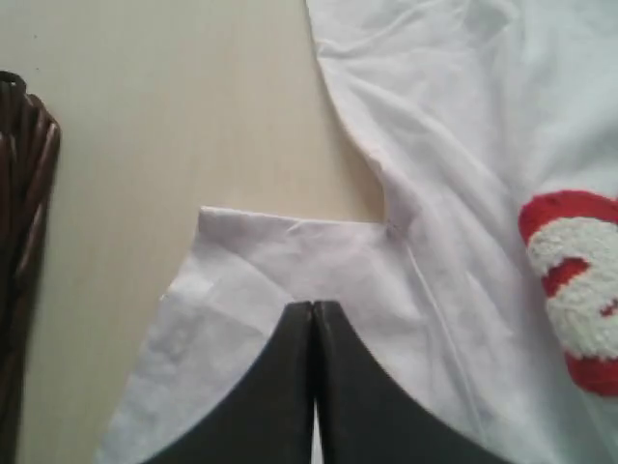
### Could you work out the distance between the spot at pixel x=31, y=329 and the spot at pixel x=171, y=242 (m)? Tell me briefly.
Close to 0.080 metres.

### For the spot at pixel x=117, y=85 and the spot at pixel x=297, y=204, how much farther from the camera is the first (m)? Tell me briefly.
Approximately 0.052 metres.

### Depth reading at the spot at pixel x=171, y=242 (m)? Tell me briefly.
0.229 metres, roughly.

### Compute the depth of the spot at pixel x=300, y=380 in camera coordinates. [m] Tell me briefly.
Around 0.081 metres.

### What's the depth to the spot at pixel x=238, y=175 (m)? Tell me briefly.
Close to 0.233 metres.

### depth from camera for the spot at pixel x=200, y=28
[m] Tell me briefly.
Around 0.272 metres.

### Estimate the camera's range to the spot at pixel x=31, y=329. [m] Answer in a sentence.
I'd say 0.232 metres.

